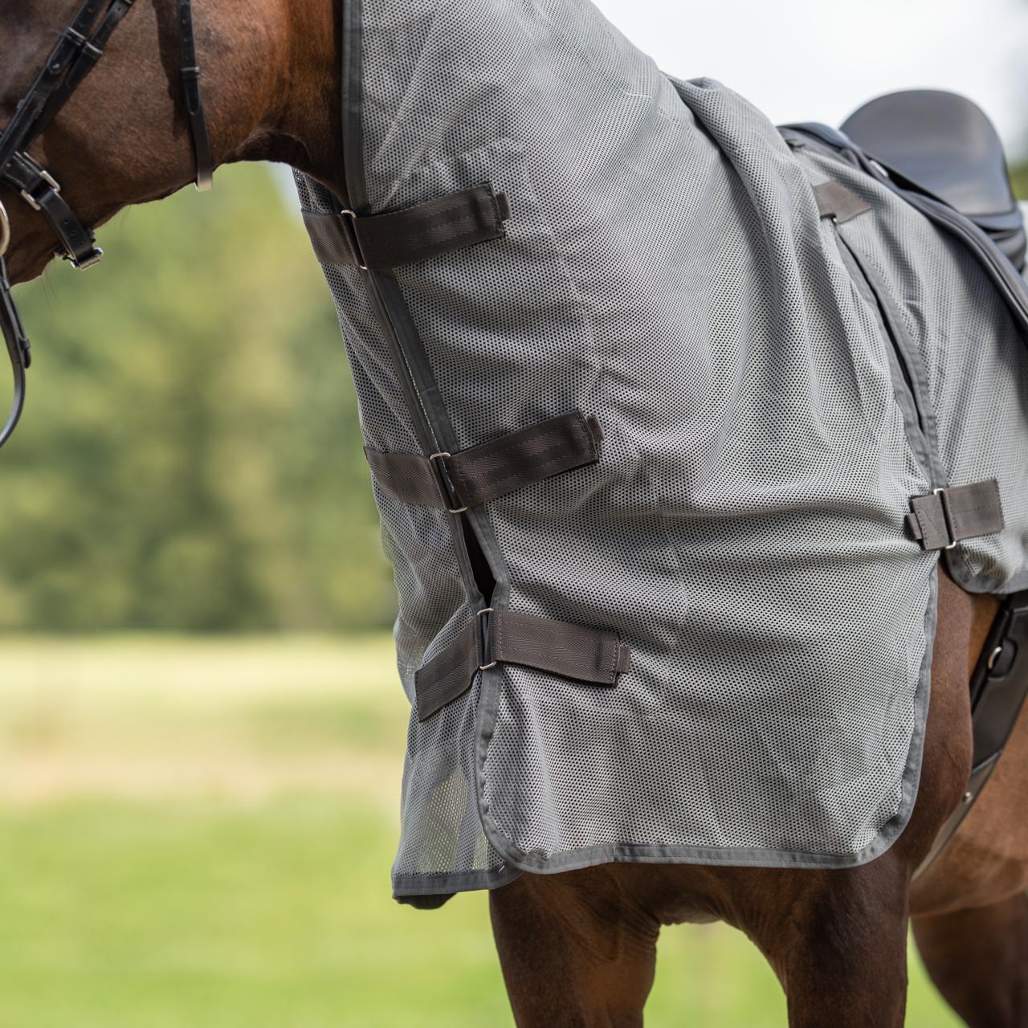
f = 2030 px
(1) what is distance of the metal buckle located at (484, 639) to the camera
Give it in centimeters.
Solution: About 171.3 cm
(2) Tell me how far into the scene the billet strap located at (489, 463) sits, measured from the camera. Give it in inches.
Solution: About 67.0 in
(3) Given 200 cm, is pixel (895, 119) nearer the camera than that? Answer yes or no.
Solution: No
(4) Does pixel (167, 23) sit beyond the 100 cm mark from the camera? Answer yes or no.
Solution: Yes
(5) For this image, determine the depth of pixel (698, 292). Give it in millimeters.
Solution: About 1734 mm
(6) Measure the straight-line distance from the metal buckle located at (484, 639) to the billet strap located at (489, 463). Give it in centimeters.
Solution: About 14.8 cm
